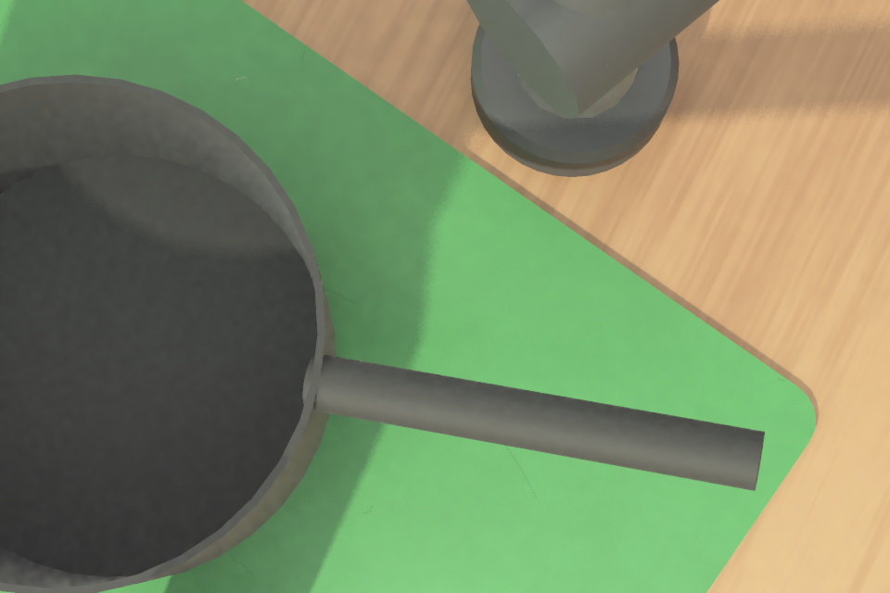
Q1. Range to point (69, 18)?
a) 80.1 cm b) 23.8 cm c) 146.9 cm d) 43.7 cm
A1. a

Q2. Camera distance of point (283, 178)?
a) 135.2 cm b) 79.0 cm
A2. b

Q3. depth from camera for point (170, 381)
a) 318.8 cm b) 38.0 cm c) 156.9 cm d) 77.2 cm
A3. d

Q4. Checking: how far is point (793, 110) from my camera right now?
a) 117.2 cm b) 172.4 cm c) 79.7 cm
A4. c

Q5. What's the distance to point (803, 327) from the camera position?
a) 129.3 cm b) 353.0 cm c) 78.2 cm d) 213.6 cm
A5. c

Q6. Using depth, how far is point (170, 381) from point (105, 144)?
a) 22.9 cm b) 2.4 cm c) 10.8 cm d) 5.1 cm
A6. c

